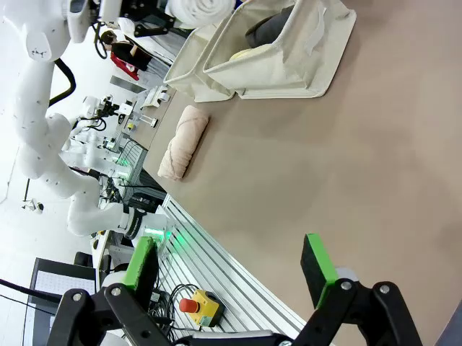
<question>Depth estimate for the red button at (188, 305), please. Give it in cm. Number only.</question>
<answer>59.8</answer>
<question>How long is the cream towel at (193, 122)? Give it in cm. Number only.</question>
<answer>20.7</answer>
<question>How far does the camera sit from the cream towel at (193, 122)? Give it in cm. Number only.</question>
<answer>68.8</answer>
